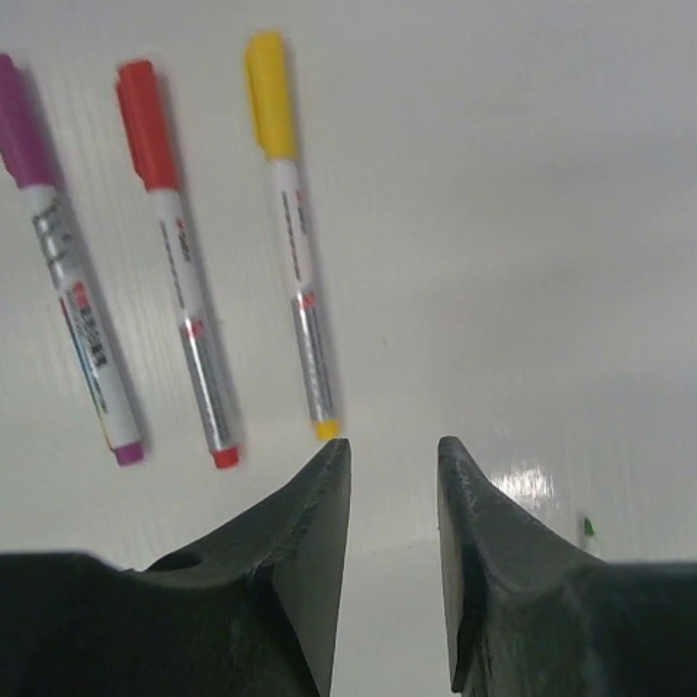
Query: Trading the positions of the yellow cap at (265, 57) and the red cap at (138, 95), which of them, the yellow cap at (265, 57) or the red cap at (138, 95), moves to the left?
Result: The yellow cap
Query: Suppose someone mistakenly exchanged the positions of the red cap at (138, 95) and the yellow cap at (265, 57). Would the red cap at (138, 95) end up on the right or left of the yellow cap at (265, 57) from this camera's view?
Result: Right
